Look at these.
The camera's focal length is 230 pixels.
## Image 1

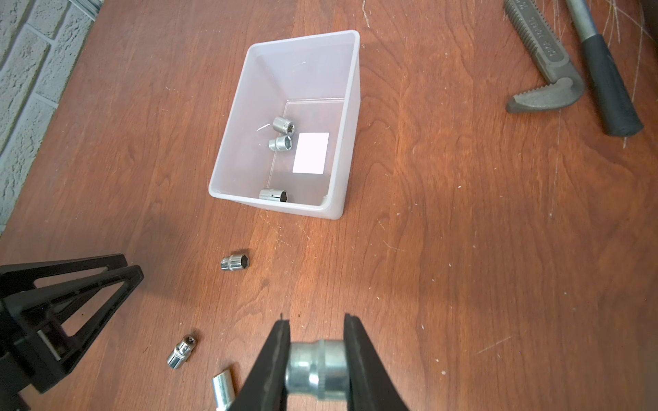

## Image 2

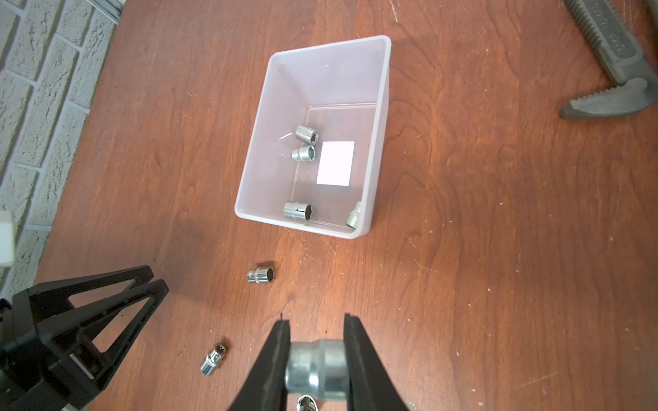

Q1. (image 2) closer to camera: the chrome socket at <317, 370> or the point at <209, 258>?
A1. The chrome socket at <317, 370>.

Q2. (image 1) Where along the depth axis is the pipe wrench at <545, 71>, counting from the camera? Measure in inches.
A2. Around 7.7 inches.

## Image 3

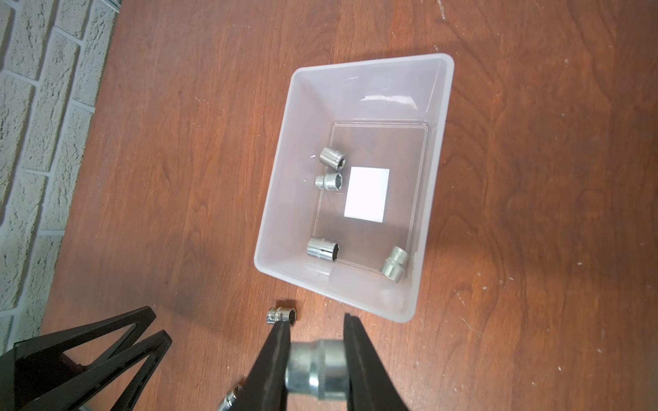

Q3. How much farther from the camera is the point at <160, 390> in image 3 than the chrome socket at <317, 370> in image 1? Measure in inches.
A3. 8.8 inches.

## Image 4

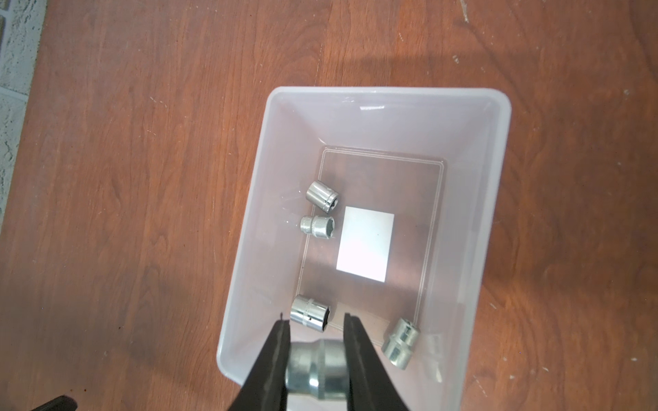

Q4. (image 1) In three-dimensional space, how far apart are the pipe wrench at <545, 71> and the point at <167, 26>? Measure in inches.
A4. Around 22.8 inches.

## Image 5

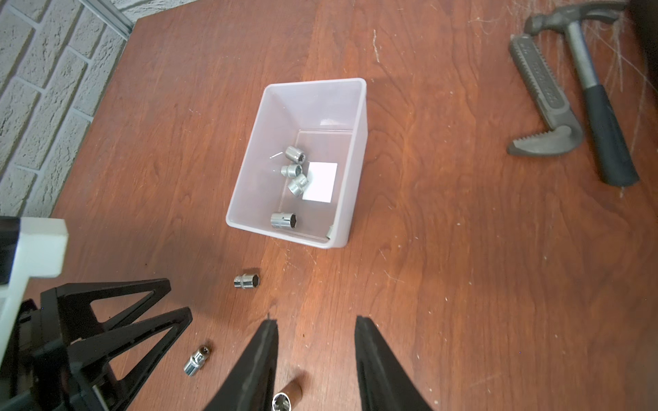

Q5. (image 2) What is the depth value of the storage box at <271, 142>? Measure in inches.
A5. Around 8.8 inches.

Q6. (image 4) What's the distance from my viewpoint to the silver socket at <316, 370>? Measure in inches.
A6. Around 2.8 inches.

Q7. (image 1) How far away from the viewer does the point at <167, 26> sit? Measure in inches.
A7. Around 17.3 inches.

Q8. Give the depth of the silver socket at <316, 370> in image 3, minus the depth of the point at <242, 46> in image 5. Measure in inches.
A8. -13.7 inches.

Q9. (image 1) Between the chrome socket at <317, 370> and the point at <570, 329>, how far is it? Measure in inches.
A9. Around 7.9 inches.

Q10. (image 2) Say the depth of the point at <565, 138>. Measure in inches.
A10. Around 7.0 inches.

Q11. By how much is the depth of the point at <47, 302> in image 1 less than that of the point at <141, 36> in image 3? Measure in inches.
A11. 11.3 inches.

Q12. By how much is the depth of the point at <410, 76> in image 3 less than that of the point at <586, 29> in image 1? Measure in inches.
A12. 1.3 inches.

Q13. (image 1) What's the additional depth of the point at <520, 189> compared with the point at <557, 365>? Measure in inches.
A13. Around 1.3 inches.

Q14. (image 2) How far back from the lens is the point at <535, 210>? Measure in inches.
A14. Around 6.9 inches.

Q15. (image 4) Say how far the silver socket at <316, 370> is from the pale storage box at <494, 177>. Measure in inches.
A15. Around 3.6 inches.

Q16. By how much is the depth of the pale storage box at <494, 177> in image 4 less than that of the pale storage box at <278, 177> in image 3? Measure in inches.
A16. 3.5 inches.

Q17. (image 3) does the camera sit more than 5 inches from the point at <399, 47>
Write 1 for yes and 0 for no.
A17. 1

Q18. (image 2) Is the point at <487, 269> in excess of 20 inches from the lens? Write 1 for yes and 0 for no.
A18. 0

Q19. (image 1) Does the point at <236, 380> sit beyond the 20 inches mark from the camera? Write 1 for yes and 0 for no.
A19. 0

